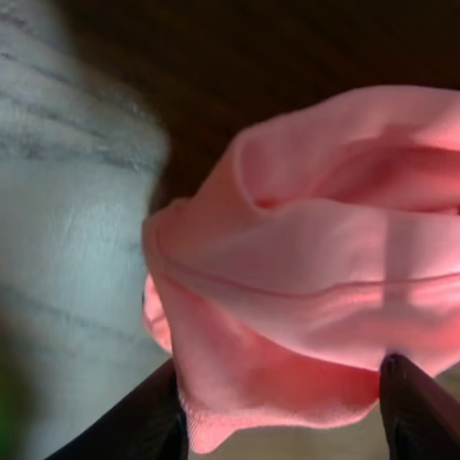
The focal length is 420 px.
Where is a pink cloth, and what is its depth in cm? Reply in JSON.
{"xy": [431, 224], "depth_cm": 13.0}
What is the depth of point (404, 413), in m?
0.078
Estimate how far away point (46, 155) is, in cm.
10.9
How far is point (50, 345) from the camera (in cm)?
14.7
